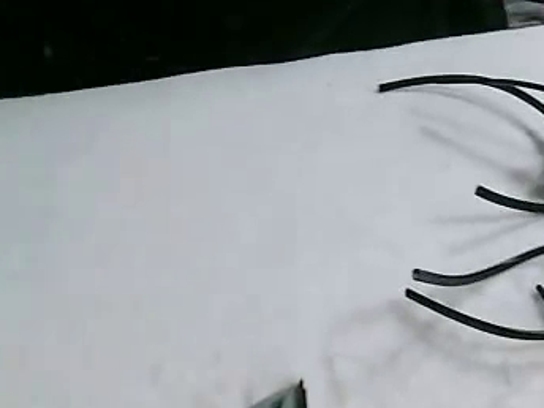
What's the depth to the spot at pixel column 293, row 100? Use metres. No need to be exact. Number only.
0.48
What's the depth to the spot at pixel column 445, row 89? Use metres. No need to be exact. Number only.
0.48
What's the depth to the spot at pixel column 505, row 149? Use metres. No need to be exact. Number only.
0.42
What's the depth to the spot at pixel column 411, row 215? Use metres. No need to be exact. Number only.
0.39
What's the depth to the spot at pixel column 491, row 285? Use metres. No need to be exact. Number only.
0.34
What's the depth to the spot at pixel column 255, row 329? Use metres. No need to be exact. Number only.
0.34
